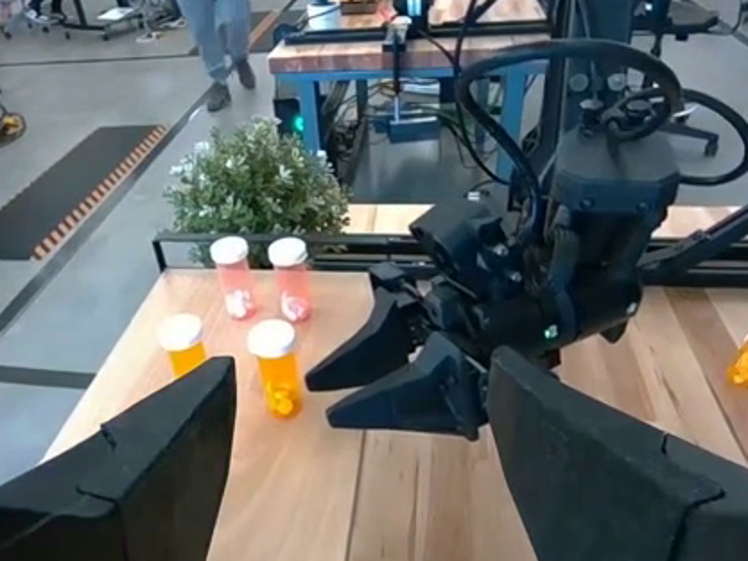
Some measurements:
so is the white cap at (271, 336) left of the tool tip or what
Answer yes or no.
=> Yes.
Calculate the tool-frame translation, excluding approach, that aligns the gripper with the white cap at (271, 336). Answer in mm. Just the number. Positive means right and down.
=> [-39, 86]
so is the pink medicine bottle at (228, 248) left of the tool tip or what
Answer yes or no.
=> Yes.
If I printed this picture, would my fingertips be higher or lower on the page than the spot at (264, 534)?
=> Higher.
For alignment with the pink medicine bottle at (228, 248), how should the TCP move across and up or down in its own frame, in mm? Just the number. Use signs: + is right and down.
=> [-78, 63]
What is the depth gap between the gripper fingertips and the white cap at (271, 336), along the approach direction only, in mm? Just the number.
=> 209
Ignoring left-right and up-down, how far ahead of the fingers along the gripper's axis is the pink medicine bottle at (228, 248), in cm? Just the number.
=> 31.1
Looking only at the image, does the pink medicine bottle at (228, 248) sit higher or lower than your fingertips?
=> Higher.
